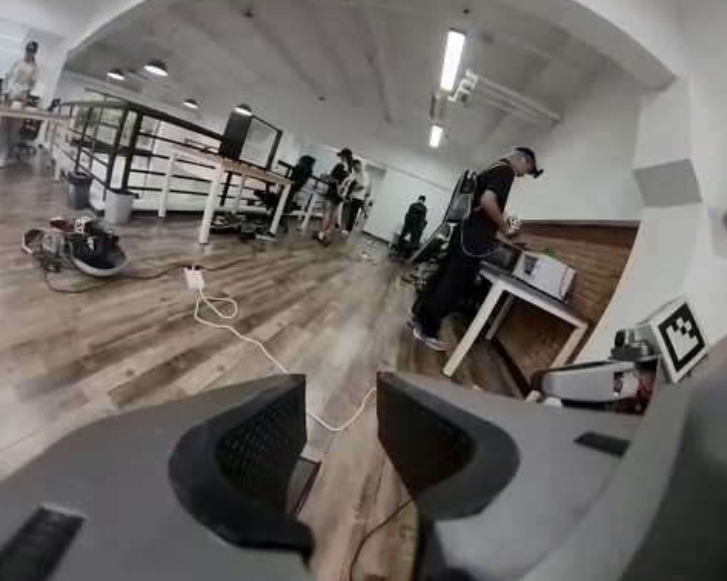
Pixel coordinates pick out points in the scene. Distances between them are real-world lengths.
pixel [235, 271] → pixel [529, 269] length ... 237 cm
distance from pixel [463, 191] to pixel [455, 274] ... 63 cm
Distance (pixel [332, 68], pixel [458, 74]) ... 250 cm
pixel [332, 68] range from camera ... 318 cm
